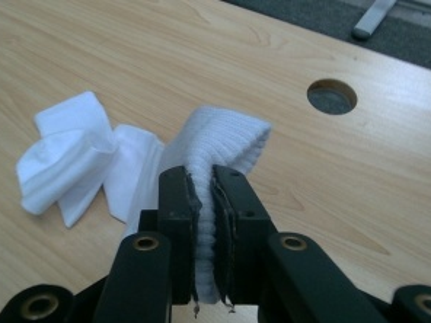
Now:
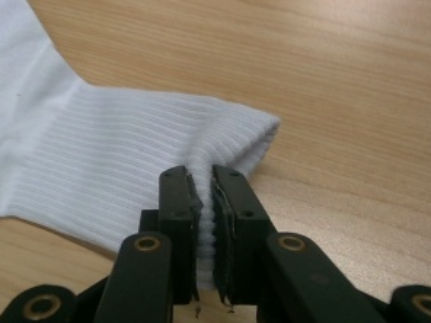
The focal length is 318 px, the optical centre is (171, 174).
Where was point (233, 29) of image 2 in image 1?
out of view
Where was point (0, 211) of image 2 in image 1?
out of view
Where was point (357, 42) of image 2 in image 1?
out of view
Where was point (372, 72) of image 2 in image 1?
out of view
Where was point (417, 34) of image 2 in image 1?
out of view
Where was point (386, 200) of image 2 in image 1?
out of view
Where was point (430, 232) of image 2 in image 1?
out of view
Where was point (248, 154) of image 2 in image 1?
moved
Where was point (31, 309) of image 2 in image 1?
on the gripper
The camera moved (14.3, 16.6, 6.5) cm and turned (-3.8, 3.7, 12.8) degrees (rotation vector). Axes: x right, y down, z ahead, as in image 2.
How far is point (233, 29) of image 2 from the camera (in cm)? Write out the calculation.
In image 1: out of view, so can't triangulate
Depth ≈ 16.8 cm
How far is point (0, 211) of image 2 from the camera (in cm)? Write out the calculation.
In image 1: out of view, so can't triangulate
Depth ≈ 14.4 cm
